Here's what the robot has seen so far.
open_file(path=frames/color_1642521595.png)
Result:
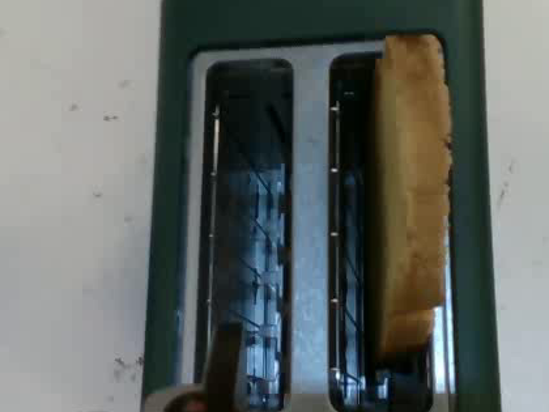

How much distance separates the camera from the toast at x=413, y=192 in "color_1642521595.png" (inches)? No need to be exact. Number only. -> 9
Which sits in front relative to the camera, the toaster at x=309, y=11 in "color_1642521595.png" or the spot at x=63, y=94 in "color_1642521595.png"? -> toaster at x=309, y=11 in "color_1642521595.png"
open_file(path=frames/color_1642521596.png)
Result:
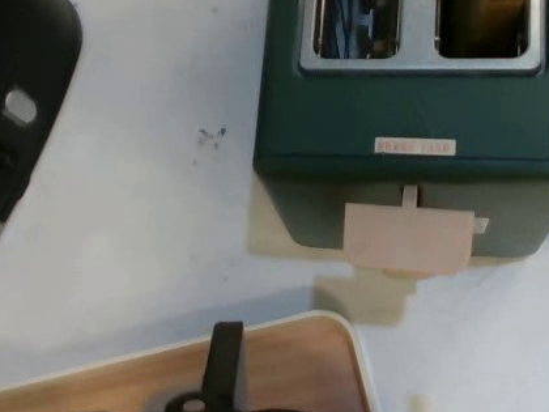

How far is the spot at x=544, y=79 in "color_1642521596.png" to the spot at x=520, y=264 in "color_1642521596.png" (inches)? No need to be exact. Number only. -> 6
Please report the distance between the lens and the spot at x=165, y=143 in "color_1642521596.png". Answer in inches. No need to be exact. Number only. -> 20
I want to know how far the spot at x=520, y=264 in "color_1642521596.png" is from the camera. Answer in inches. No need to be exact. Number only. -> 17
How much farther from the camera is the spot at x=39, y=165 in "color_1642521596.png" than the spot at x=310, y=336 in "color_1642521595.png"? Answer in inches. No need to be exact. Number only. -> 9
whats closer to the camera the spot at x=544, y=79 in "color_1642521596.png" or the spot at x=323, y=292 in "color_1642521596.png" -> spot at x=544, y=79 in "color_1642521596.png"
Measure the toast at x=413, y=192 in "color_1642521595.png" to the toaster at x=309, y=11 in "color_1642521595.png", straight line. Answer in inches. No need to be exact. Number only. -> 4
